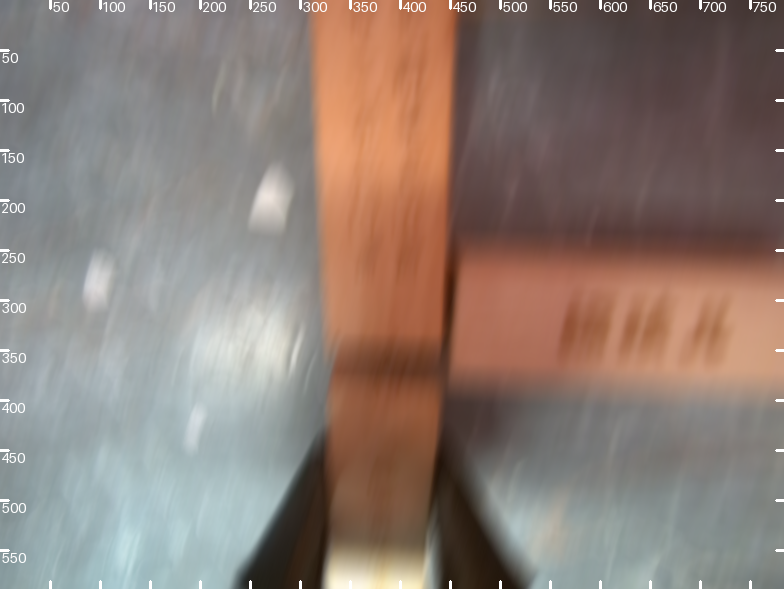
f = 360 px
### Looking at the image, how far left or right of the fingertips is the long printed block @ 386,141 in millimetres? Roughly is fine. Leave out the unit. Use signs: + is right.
+1

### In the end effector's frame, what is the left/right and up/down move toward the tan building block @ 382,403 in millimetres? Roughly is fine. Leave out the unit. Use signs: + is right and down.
(+1, -27)

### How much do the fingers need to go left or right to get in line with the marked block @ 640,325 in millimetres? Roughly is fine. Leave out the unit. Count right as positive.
+53

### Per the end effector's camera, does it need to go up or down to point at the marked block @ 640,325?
up

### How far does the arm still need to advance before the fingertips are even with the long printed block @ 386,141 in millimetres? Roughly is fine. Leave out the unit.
6

